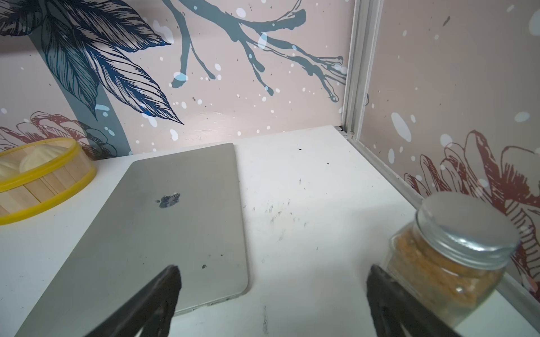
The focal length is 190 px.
In which lateral direction, left or right, does the silver laptop sit relative to the gripper?

Left

How far ahead of your fingertips is the silver laptop, counting only the way the gripper faces (centimetres)?

Approx. 14.5 centimeters

